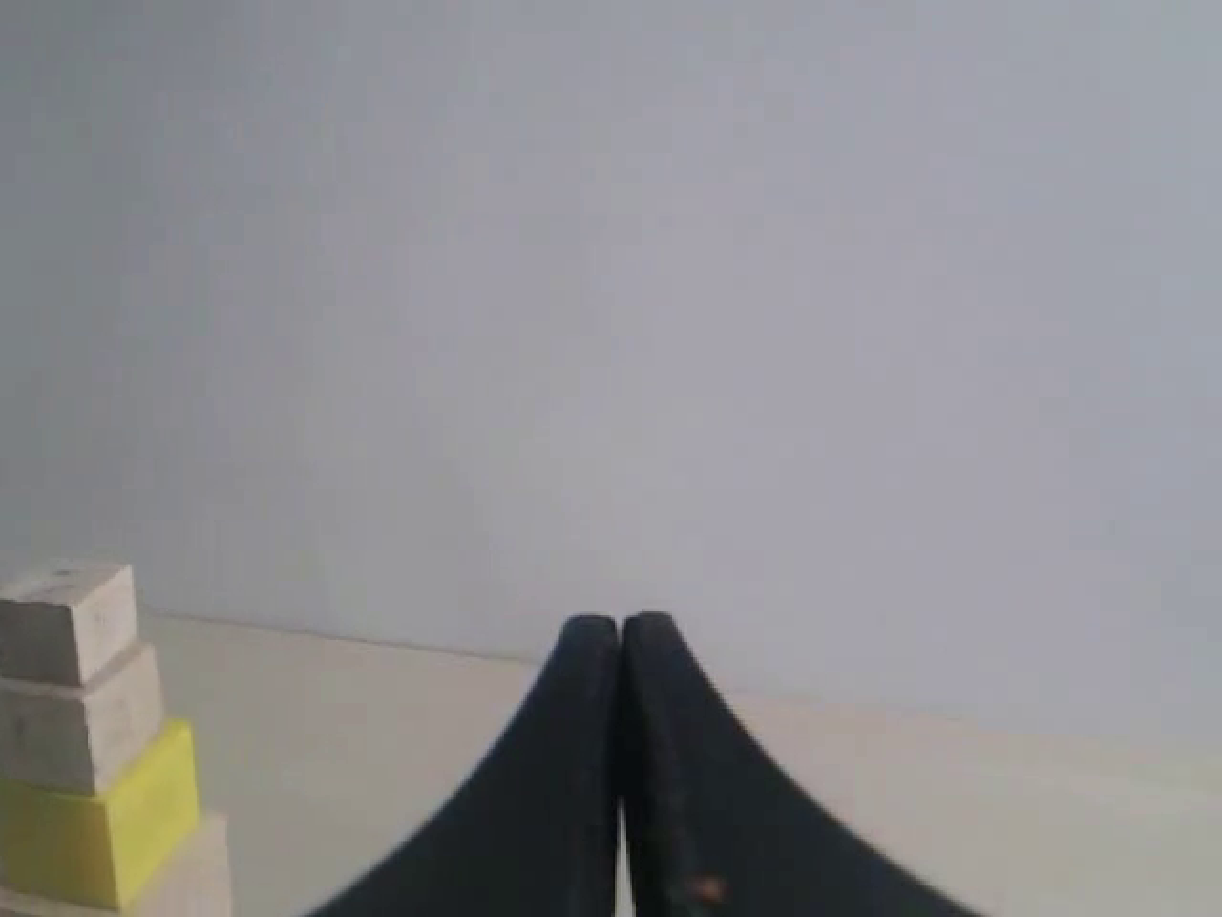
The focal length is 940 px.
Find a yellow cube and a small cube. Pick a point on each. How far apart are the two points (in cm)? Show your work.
Yellow cube: pixel (69, 849), depth ≈ 41.6 cm
Small cube: pixel (69, 612), depth ≈ 38.5 cm
Difference across the image ≈ 11.2 cm
Depth difference = 41.6 - 38.5 = 3.1 cm
Distance = sqrt(difference across the image^2 + depth difference^2) = sqrt(11.2^2 + 3.1^2) = 11.6 cm
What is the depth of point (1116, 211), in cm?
59.2
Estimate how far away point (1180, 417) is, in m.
0.620
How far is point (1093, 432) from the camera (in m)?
0.633
